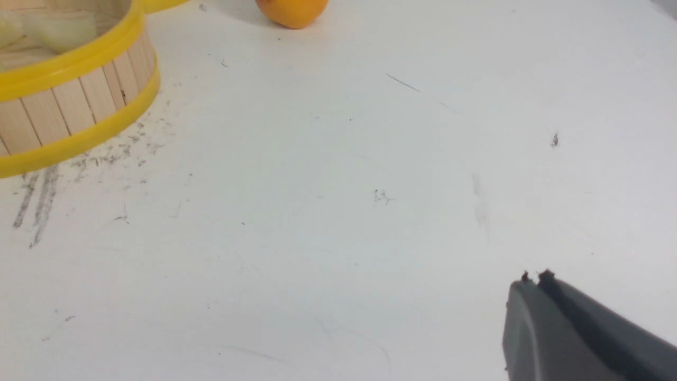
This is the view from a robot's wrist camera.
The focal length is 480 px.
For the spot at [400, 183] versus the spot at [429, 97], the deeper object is the spot at [429, 97].
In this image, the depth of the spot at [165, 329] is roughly 9.5 inches.
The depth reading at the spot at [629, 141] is 14.6 inches.
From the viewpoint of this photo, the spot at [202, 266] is 10.6 inches away.
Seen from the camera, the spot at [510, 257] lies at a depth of 11.1 inches.
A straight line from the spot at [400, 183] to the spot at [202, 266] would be 5.5 inches long.
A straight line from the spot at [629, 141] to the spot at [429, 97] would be 6.2 inches long.
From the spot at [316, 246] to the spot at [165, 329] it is 3.6 inches.
